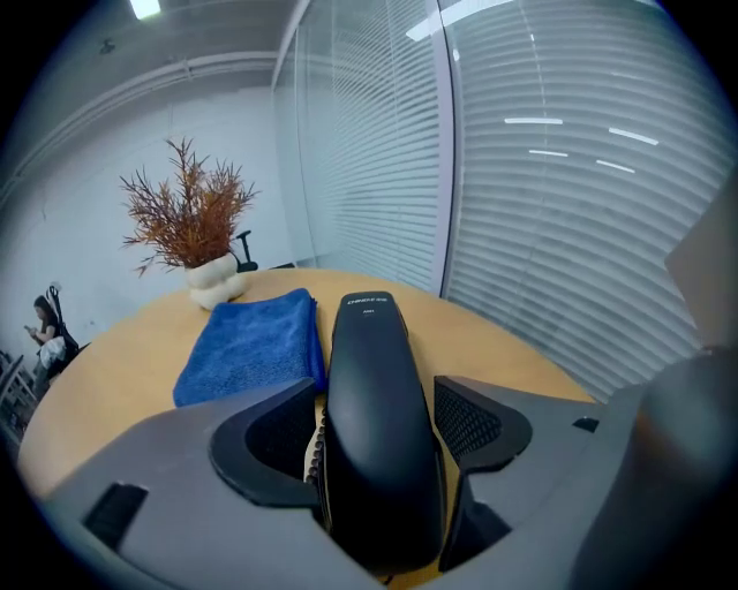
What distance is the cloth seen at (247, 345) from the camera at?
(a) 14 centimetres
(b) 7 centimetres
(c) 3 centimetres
a
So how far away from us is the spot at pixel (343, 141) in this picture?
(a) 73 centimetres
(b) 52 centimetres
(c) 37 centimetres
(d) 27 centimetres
b
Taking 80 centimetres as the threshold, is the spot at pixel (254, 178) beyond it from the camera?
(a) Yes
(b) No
a
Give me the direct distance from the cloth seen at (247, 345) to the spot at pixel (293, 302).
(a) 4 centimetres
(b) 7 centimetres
b
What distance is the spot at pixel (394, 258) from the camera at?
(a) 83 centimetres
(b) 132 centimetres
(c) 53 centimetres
c
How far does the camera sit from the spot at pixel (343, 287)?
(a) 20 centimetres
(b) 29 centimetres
b
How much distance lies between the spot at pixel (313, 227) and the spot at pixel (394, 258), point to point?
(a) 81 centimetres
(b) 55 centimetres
a
